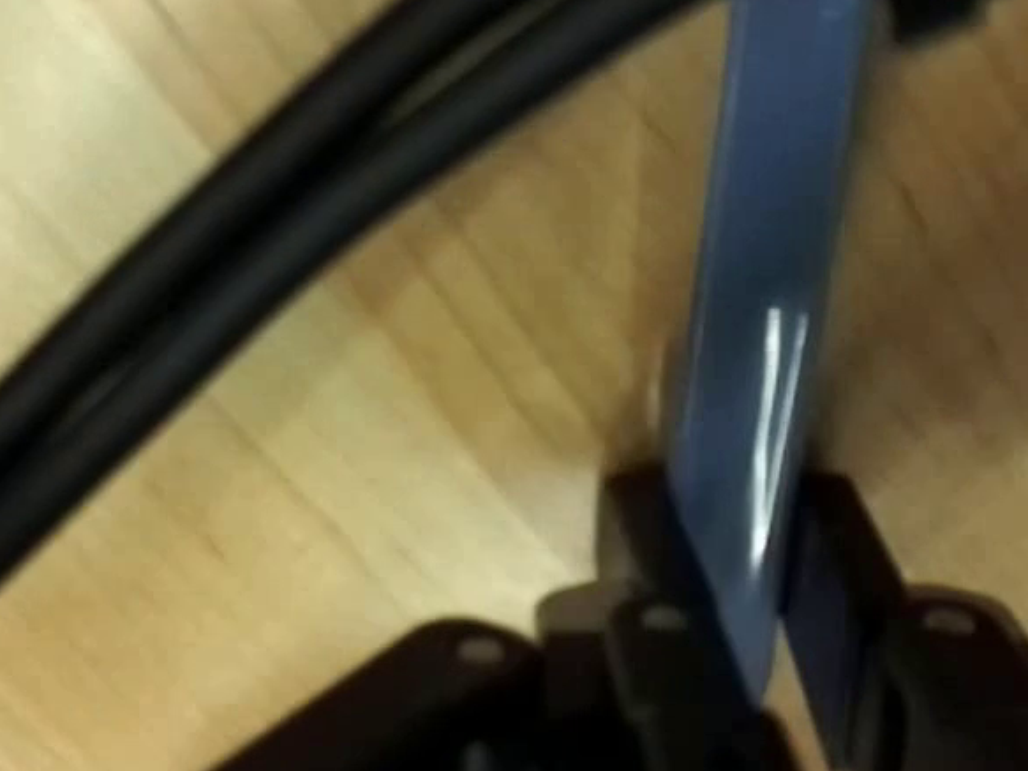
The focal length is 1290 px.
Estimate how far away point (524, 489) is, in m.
0.178
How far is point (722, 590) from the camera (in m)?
0.168
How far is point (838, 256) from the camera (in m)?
0.163
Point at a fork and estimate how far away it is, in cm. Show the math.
Pixel: (780, 189)
Edge pixels: (691, 297), (824, 318)
Span in the image = sqrt((824 - 691)**2 + (318 - 297)**2) = 135 px
Physical span ~ 1.6 cm
Distance from the camera = focal length * physical span / span in the image = 1290 * 1.6 / 135 = 15.3 cm
